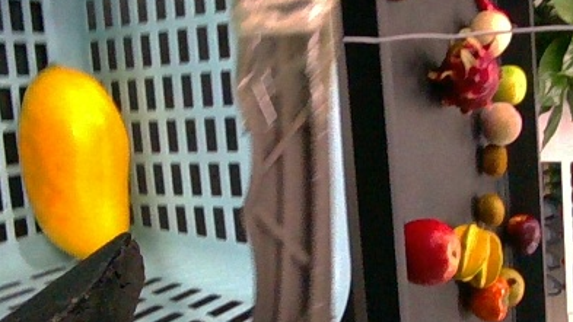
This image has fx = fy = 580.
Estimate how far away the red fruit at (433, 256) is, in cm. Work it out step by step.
Actual size ~ 9.0 cm
Edge pixels: (431, 219), (435, 283)
Size in pixels = sqrt((435 - 431)**2 + (283 - 219)**2) = 64 px
Distance = focal length * actual size / size in pixels = 580 * 9.0 / 64 = 81.6 cm
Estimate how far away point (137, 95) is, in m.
0.369
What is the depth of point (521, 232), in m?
1.258
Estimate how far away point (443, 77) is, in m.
0.926
